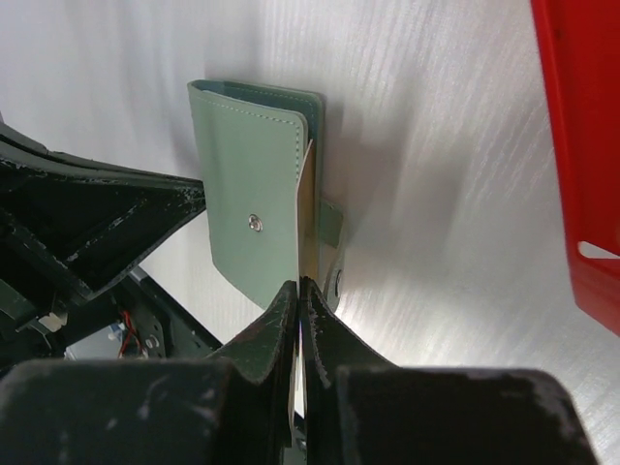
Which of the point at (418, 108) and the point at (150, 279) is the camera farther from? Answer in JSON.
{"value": "point at (150, 279)"}
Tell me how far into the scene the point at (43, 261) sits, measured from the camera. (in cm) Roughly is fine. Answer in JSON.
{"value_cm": 17}
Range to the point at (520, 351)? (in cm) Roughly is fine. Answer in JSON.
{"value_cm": 13}
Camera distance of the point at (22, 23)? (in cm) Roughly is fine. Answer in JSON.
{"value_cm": 32}
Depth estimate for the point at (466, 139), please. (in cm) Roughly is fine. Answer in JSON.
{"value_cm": 12}
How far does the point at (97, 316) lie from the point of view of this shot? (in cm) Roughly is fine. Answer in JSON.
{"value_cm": 37}
